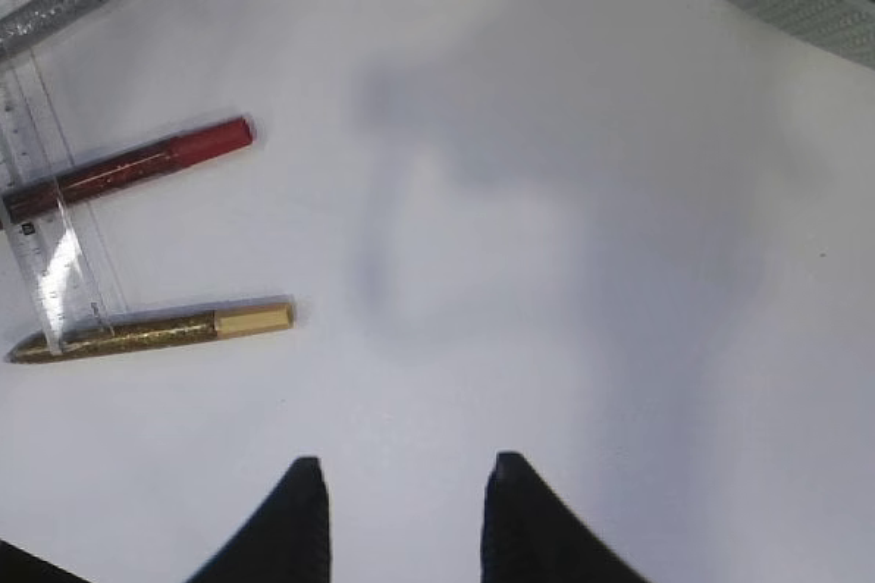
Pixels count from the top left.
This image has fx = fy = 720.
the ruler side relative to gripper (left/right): left
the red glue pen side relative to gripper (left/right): left
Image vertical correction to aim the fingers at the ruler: up
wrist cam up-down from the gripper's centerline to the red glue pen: up by 0.2 centimetres
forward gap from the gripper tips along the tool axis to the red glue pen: 21.4 centimetres
